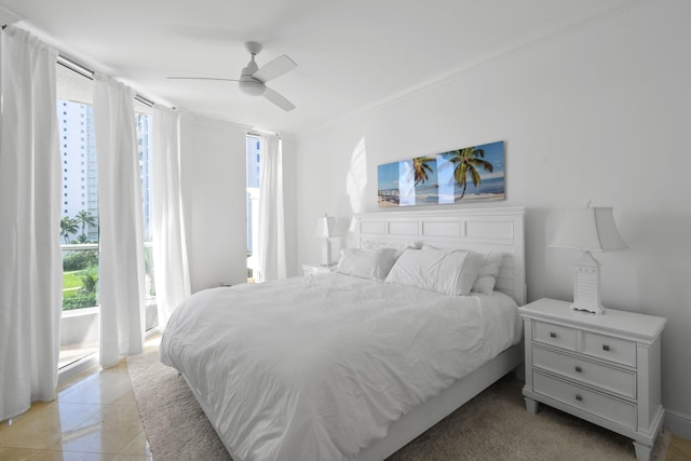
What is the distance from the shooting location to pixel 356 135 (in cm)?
430

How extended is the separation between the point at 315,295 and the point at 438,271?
102 cm

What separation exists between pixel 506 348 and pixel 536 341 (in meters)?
0.20

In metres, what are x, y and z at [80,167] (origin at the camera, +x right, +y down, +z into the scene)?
(-2.53, -0.60, 3.10)

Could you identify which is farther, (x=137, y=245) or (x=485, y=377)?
(x=137, y=245)

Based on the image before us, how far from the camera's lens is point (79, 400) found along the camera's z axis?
2.47 metres

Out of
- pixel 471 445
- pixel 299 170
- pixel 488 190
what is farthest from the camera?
pixel 299 170

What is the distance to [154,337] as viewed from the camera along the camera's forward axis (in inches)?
150

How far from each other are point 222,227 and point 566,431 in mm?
4338

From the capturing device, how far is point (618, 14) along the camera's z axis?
7.26ft

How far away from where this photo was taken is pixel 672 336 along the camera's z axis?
206 centimetres

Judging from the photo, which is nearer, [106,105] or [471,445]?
[471,445]

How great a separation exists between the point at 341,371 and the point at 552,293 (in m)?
2.02

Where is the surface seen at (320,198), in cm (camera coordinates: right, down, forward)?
(-39, -50, 497)

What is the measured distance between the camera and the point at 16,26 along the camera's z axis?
2330 mm

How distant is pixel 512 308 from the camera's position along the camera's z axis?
8.04 ft

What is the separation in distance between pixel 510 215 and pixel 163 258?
374 cm

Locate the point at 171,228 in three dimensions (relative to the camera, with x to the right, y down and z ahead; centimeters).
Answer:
(-211, -3, 394)

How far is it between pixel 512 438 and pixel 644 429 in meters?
0.66

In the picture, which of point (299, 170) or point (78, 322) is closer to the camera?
point (78, 322)

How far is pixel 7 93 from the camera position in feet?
7.32

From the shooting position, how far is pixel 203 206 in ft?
14.9

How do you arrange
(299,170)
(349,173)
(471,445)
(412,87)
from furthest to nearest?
(299,170) > (349,173) > (412,87) > (471,445)
